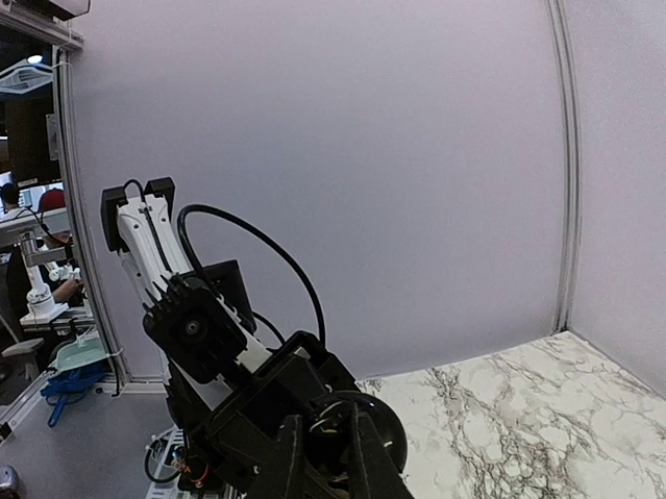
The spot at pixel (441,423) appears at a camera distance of 0.504 meters.
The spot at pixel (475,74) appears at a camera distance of 0.609 meters.
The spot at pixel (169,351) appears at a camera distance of 0.150 meters.
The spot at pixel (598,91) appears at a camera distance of 0.539 meters.
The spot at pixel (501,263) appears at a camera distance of 0.707 meters.
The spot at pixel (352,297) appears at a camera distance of 0.683 meters.
